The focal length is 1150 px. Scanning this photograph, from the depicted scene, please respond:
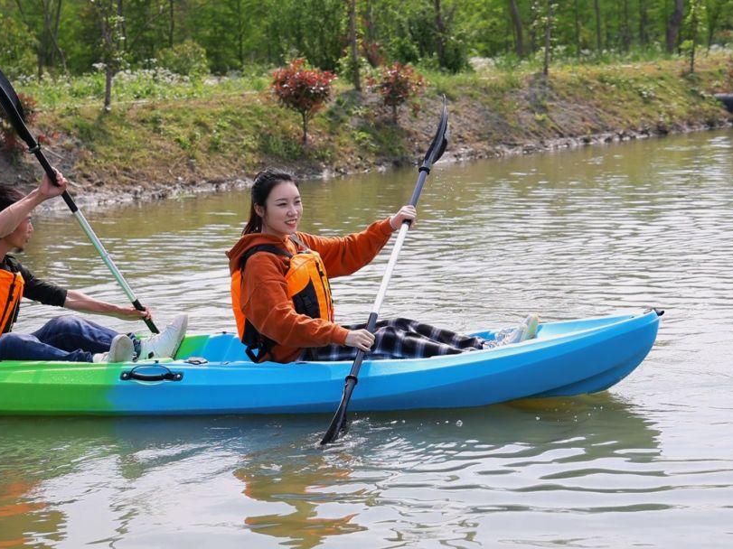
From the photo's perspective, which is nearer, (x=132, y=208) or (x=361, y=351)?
(x=361, y=351)

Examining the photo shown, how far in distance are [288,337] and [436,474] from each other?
946 mm

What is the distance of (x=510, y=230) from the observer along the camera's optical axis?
10.6 metres

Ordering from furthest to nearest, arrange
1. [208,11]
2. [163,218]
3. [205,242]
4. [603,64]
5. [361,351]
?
[208,11] > [603,64] > [163,218] > [205,242] > [361,351]

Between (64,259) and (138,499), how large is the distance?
19.4ft

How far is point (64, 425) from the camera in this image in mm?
5544

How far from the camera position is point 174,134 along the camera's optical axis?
1566 cm

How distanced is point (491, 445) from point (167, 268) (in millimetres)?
5028

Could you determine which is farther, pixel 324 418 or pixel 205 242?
pixel 205 242

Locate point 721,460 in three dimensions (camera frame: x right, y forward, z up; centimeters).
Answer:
(135, 434, -71)

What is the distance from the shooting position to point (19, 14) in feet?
90.1

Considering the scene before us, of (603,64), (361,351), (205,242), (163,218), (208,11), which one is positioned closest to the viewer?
(361,351)

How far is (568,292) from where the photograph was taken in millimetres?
7624

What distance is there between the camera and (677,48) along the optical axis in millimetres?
29043

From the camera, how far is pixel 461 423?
5109mm

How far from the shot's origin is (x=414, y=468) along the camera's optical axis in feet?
14.9

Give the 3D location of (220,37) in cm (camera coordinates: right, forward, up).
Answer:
(-372, 2945, 603)

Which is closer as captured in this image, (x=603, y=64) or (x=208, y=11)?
(x=603, y=64)

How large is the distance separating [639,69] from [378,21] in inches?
246

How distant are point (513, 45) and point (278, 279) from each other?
3394 centimetres

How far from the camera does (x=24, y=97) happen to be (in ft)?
46.0

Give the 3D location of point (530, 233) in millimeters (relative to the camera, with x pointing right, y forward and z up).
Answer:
(1475, 10289, 369)

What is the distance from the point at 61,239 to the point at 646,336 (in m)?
7.41
